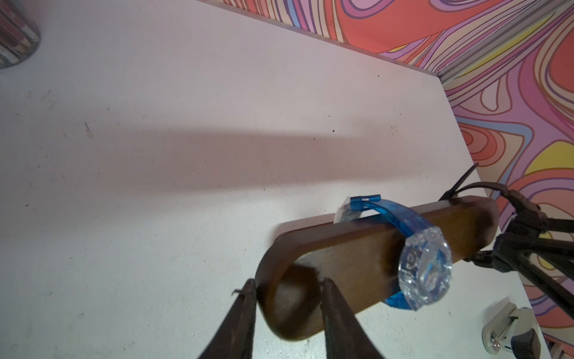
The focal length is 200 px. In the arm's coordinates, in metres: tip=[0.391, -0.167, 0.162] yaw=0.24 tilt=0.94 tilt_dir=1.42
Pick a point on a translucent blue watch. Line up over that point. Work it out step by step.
Translucent blue watch: at (425, 262)
Where the gripper would land: (288, 289)
Error right in the picture ≈ 0.075 m
Error up in the picture ≈ 0.011 m
Picture right, in the arm's axes = (cos(yaw), sin(yaw)) = (cos(0.24), sin(0.24)) = (0.971, 0.238)
Picture up, in the arm's axes = (-sin(yaw), cos(yaw)) = (-0.238, 0.971)
Move = error right × picture right + error up × picture up = 0.075 × (0.971, 0.238) + 0.011 × (-0.238, 0.971) = (0.070, 0.029) m
New position = tip + move = (0.391, -0.167) + (0.070, 0.029) = (0.461, -0.138) m
Length of the move = √(0.070² + 0.029²) = 0.076 m
Lined up to begin with (within 0.02 m)? 0.076 ≥ 0.02, so no
